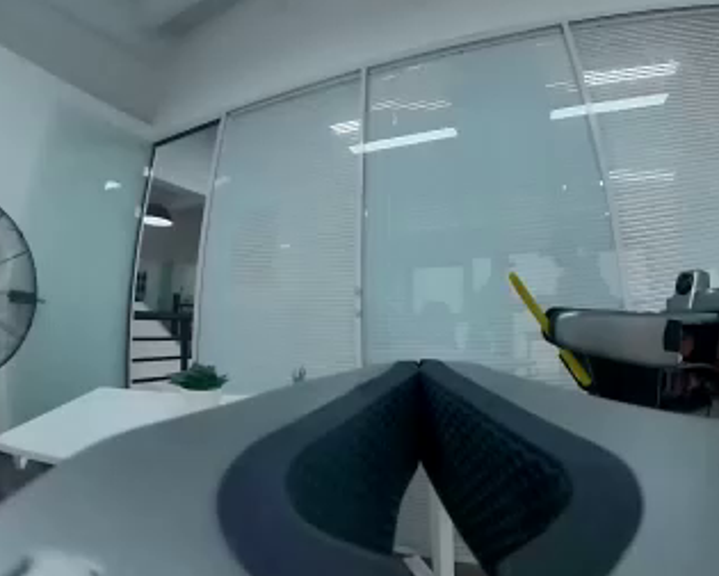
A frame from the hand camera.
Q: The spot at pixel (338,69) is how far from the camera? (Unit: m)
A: 1.72 m
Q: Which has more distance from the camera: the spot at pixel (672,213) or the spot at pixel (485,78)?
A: the spot at pixel (485,78)
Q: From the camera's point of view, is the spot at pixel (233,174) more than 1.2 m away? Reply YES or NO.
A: YES
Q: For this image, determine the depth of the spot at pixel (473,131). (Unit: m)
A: 1.37 m
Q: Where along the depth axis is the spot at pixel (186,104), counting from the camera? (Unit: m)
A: 2.44 m
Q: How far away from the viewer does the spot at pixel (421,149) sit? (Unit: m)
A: 1.49 m
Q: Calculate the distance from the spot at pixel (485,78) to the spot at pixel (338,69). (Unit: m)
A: 0.87 m
